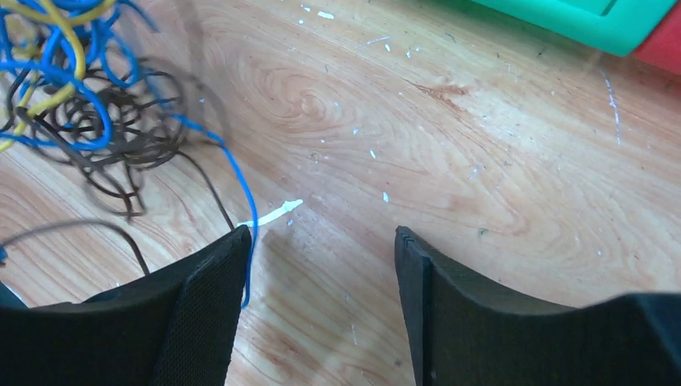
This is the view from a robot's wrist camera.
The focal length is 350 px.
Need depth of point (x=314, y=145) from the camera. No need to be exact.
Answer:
Roughly 17 centimeters
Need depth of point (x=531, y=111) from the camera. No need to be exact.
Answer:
Roughly 15 centimeters
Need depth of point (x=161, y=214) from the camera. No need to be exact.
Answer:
Roughly 17 centimeters
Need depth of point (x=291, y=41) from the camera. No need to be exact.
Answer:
Roughly 18 centimeters
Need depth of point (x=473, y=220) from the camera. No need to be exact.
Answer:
Roughly 15 centimeters
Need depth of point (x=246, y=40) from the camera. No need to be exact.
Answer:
Roughly 18 centimeters
